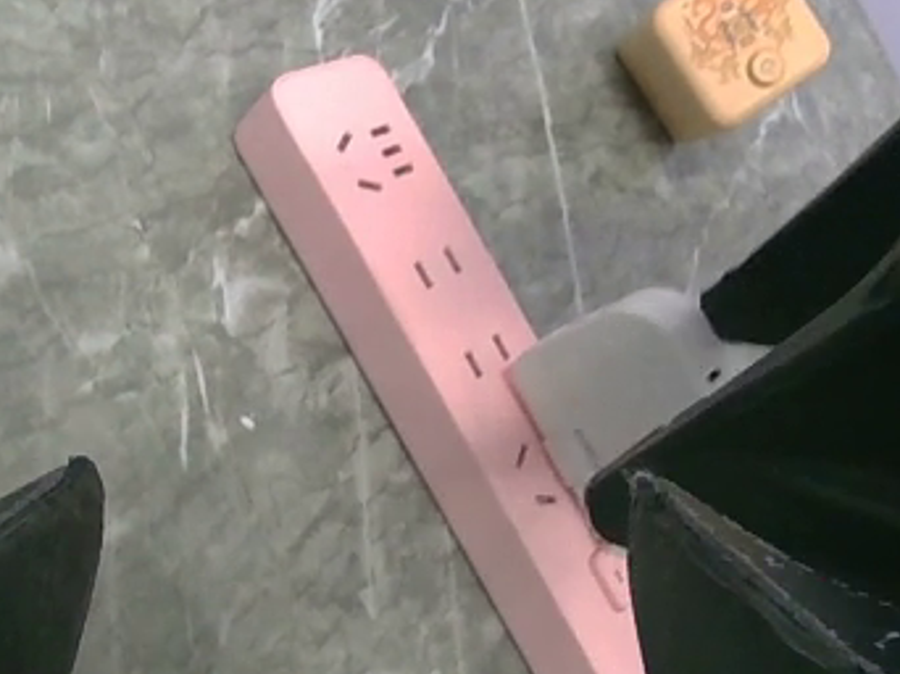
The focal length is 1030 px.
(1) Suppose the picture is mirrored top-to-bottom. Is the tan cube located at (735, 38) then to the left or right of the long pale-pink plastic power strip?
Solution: right
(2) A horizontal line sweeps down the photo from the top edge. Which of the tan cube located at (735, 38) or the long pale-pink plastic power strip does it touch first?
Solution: the tan cube
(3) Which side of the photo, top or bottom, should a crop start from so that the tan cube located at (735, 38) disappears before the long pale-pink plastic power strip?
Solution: top
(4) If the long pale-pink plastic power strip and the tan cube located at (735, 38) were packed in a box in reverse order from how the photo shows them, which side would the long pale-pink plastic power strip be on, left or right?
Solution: right
